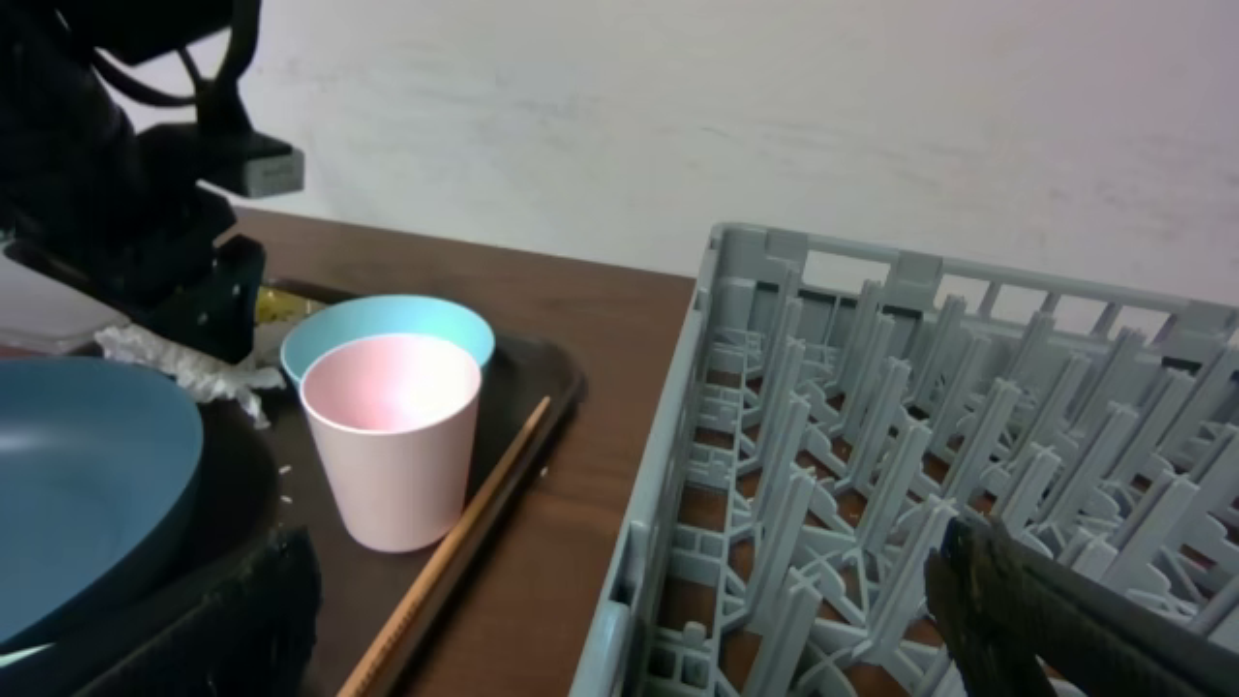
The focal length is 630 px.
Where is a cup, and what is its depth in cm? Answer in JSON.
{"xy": [390, 386], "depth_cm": 30.3}
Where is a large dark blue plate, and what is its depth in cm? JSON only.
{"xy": [101, 423], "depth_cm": 32.3}
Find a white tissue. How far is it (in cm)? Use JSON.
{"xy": [213, 380], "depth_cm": 36.4}
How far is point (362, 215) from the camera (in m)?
0.654
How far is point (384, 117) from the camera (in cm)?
59.9
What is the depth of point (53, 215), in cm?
26.6
